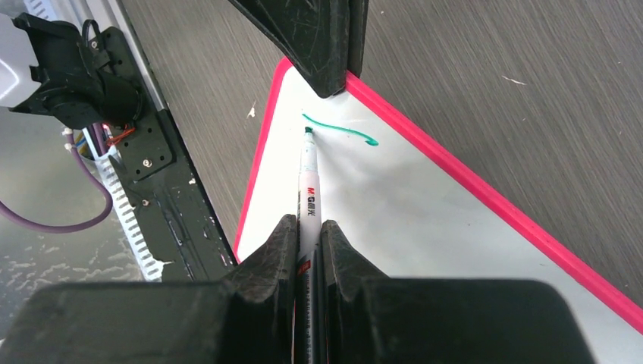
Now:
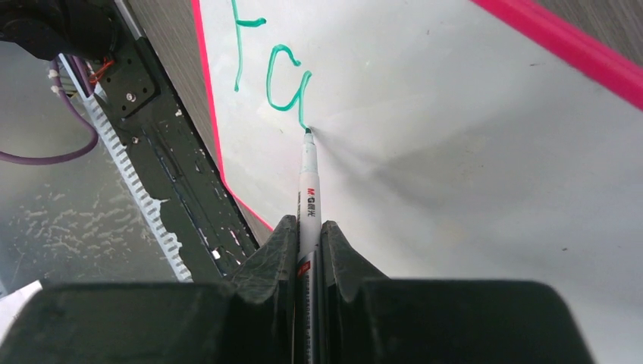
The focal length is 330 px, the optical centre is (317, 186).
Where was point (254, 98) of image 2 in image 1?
hidden
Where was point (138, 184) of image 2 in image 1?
[142, 244]
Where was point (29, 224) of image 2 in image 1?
[12, 276]
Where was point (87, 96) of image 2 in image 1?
[100, 155]
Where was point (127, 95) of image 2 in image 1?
[144, 161]
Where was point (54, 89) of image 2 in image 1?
[68, 146]
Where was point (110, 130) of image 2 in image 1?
[119, 189]
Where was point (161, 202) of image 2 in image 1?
[164, 263]
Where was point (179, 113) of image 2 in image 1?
[192, 181]
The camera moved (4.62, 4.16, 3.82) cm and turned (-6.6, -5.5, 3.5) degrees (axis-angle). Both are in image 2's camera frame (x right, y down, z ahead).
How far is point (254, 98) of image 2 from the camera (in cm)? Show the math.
In image 1: hidden, so can't triangulate
Depth by eye ≈ 19.3 cm
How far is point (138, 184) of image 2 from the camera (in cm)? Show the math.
In image 1: (142, 244)
Lens distortion: small
Corrected for the turn = (142, 244) rotated by (6.6, 5.5, -3.5) degrees = (185, 213)
Parallax in x = 185 − 138 = 47 px
Pixels from centre = 185 − 317 = -132 px
Depth = (focal length × move right − pixels from centre × move ahead) / parallax = (330 × 4.62 − (-132) × 3.82) / 47 = (1524.6 − (-504.24)) / 47 = 2028.84 / 47 = 43.2 cm
